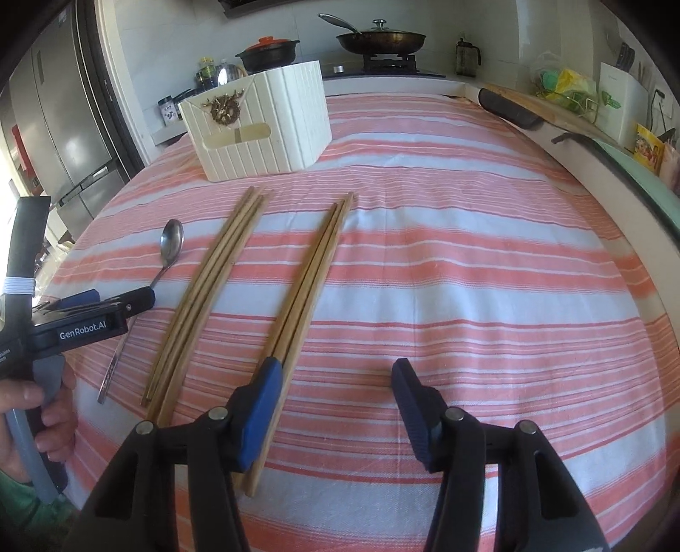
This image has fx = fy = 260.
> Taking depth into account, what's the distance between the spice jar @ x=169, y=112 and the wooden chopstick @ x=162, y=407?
1003 millimetres
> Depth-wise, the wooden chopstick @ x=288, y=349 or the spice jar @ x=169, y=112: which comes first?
the wooden chopstick
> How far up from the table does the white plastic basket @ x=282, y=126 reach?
113 millimetres
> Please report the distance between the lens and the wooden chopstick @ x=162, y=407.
119 millimetres
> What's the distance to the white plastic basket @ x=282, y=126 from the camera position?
226 millimetres
